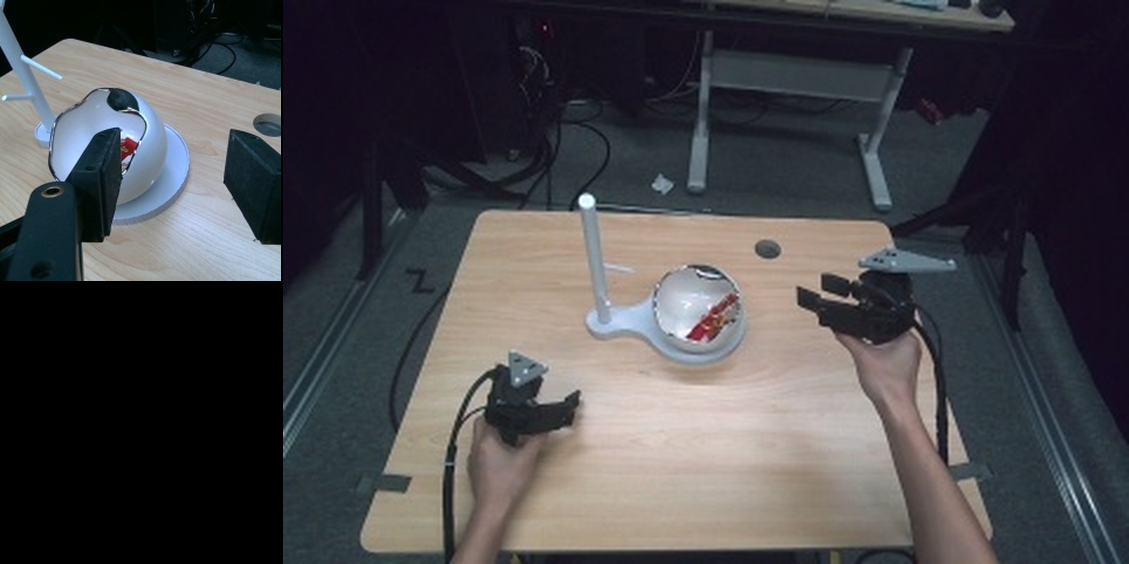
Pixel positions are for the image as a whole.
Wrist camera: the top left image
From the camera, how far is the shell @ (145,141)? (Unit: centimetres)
Seen from the camera, the shell @ (145,141) lies at a depth of 23.9 centimetres.
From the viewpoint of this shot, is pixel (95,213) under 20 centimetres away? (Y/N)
Y
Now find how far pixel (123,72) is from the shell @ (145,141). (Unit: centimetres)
The Euclidean distance from the shell @ (145,141) to pixel (123,72) measures 31.0 centimetres.
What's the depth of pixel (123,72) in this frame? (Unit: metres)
Seen from the camera, pixel (123,72) lies at a depth of 0.515 metres.
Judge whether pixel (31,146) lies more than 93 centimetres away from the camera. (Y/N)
N
